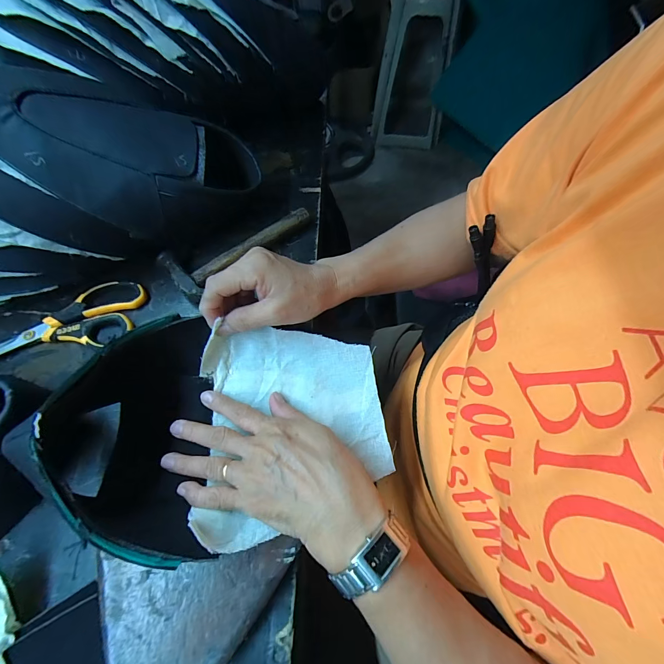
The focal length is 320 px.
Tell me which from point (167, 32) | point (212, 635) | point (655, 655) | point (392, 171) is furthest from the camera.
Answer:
point (392, 171)

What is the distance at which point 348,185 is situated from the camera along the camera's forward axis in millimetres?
1494

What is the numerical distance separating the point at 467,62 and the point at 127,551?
1745 millimetres

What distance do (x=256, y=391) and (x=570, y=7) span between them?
1855mm

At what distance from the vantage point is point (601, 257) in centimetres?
17.4

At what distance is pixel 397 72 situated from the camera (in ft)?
4.511

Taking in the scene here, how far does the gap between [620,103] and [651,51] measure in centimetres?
2.4

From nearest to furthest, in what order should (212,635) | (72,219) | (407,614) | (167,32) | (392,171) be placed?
(407,614)
(212,635)
(72,219)
(167,32)
(392,171)

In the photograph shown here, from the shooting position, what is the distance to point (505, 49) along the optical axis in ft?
4.212

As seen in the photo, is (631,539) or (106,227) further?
(106,227)

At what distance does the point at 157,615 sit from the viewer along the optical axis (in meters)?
0.233

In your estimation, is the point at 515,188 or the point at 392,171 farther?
the point at 392,171

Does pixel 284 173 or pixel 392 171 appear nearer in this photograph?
pixel 284 173

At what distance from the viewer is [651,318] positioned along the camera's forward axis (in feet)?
0.501

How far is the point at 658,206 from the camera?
0.505 ft

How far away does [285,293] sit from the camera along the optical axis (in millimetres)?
284

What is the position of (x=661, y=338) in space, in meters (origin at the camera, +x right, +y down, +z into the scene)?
(0.153, 0.003, 0.149)

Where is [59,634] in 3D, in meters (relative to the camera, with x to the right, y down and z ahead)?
(-0.198, 0.220, 0.234)

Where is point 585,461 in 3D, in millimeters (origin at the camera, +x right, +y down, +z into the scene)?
(124, 63, 158)

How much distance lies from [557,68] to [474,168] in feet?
1.649

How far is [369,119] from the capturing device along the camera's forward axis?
62.31 inches

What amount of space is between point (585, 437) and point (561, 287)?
0.085 metres

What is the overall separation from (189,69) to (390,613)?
0.577 meters
